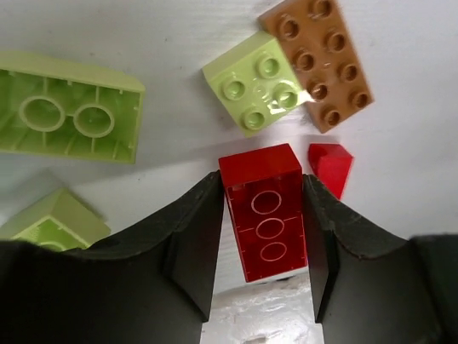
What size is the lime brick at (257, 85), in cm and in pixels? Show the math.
True span: about 3.5 cm
Edges: (233, 47), (278, 118)
Span in the image = sqrt((278 - 233)^2 + (118 - 47)^2) = 84 px
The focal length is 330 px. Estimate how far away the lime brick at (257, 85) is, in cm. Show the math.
Distance from the camera = focal length * true span / span in the image = 330 * 3.5 / 84 = 13.8 cm
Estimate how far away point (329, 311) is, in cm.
6.9
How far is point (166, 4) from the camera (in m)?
0.128
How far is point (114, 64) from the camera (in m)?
0.133
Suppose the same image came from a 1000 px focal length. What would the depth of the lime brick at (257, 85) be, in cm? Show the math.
Distance from the camera = focal length * true span / span in the image = 1000 * 3.5 / 84 = 41.7 cm
